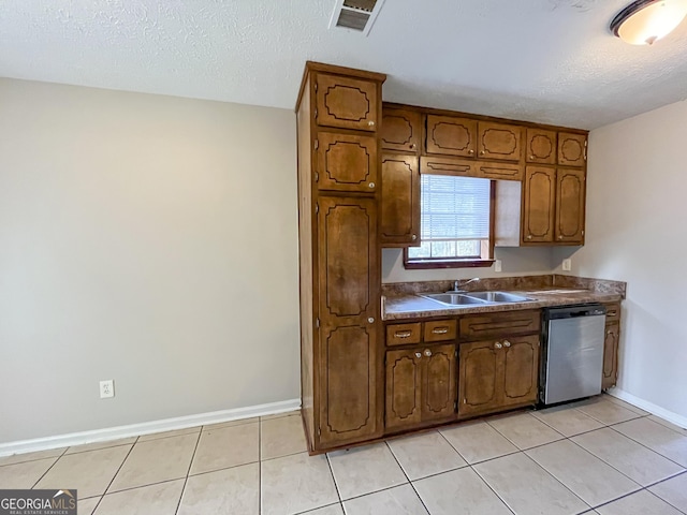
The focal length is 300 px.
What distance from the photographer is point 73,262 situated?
2.04 meters

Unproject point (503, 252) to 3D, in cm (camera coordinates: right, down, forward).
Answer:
(162, -5, 303)

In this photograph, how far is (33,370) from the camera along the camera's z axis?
202 cm

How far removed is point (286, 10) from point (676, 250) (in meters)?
3.17

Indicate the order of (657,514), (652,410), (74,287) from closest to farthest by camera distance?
(657,514)
(74,287)
(652,410)

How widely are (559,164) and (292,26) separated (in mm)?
2652

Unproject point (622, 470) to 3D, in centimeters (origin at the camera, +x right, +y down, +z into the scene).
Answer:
(168, 129, 181)

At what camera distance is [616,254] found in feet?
8.84

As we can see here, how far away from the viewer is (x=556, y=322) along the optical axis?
2377 millimetres

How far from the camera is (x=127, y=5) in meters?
1.34

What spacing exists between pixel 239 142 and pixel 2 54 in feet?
4.26

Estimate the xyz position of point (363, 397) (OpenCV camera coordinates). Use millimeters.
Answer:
(130, 920, 1972)

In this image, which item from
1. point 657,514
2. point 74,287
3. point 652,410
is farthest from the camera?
point 652,410

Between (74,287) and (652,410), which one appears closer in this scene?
(74,287)

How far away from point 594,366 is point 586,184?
5.56ft

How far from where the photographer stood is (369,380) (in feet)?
6.50

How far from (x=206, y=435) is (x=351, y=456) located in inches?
42.3

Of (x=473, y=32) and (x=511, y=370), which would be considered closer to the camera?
(x=473, y=32)

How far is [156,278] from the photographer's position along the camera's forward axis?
86.4 inches

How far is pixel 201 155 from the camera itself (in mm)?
2229

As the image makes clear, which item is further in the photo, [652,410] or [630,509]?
[652,410]

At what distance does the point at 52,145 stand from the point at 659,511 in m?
4.11

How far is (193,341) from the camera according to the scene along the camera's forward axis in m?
2.29
